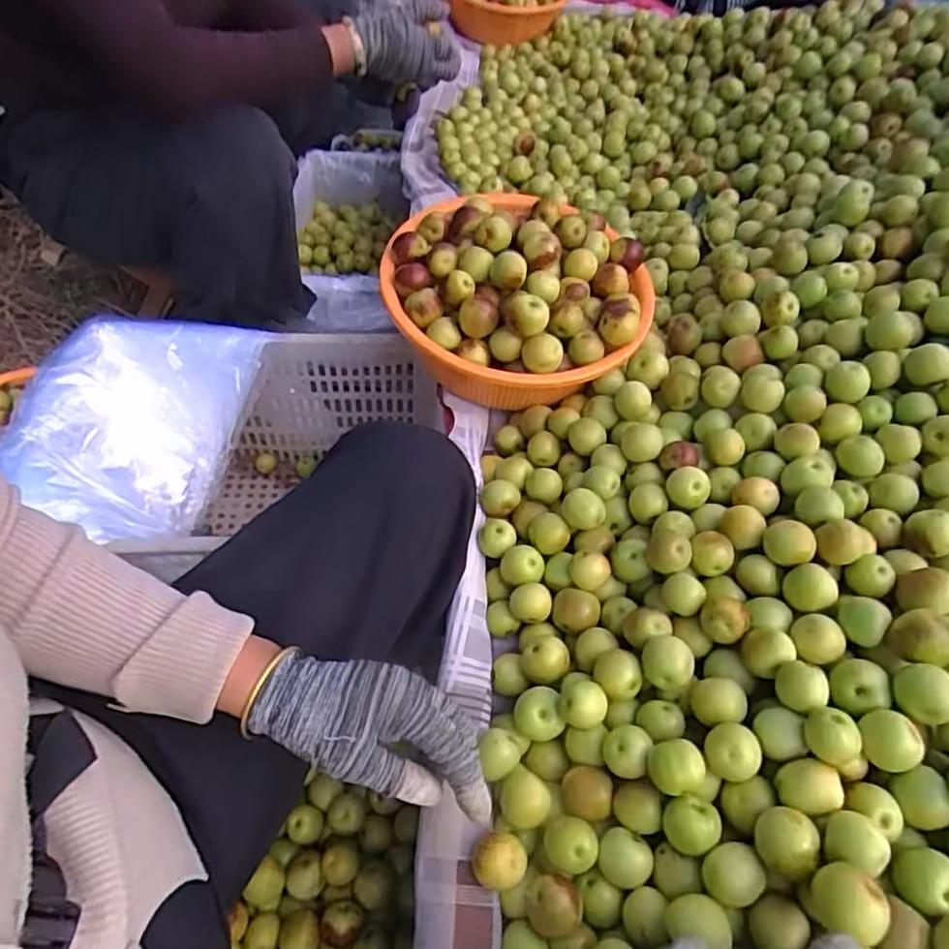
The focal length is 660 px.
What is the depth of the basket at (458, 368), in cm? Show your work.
Endpoints: (380, 297), (655, 297)
Real size ≈ 27.5 cm
Size in pixels = 655 - 380 = 275 px
Distance = focal length · real size / size in pixels = 660 · 27.5 / 275 = 66.0 cm
